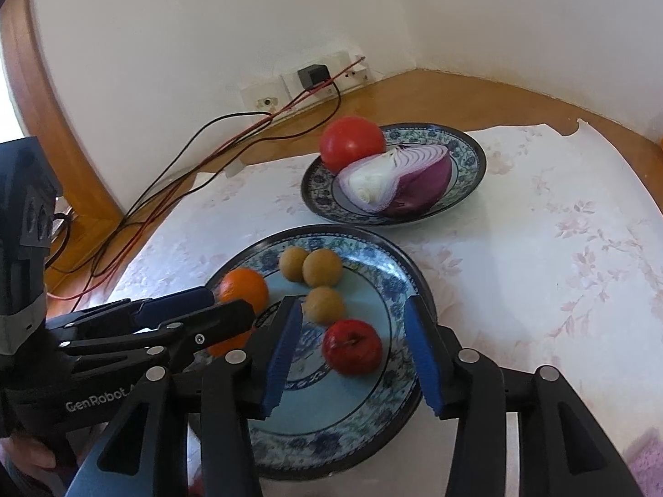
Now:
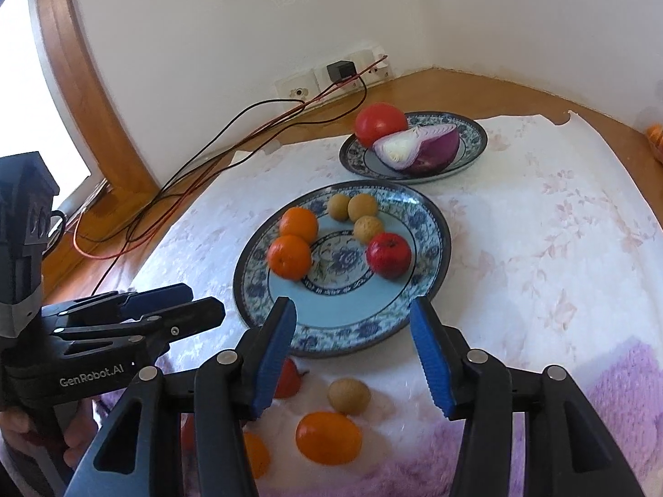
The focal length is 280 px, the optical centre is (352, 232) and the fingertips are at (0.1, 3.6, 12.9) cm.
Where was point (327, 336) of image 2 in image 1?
[278, 445]
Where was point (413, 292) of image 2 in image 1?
[385, 399]
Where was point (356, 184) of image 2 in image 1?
[318, 230]
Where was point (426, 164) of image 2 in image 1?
[407, 205]
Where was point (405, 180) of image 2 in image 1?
[380, 226]
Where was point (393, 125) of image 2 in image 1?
[366, 146]
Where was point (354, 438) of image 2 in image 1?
out of view
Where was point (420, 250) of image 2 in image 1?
[397, 333]
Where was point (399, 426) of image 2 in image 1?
out of view
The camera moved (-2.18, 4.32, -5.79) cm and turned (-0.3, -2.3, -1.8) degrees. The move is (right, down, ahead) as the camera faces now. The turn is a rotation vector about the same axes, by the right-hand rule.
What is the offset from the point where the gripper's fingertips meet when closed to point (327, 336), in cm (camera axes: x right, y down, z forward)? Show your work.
In image 1: (278, 445)
Lens distortion: too large to triangulate
Depth by eye ≈ 17.2 cm
Right of the camera ≈ -1.6 cm
Down from the camera ≈ 6.7 cm
From the fingertips = (right, down, depth) - fingertips = (-1.6, 6.7, 17.2) - (0.1, 3.6, 12.9) = (-1.7, 3.1, 4.3) cm
Between the fingers? no
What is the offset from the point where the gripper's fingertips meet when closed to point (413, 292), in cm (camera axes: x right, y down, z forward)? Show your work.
In image 1: (385, 399)
Lens distortion: too large to triangulate
Depth by eye ≈ 17.8 cm
Right of the camera = (x - centre x) × depth / focal length = (413 - 352) × 17.8 / 280 = 3.9 cm
Down from the camera = (y - centre y) × depth / focal length = (292 - 232) × 17.8 / 280 = 3.8 cm
From the fingertips = (right, down, depth) - fingertips = (3.9, 3.8, 17.8) - (0.1, 3.6, 12.9) = (3.8, 0.2, 4.9) cm
Between the fingers? no
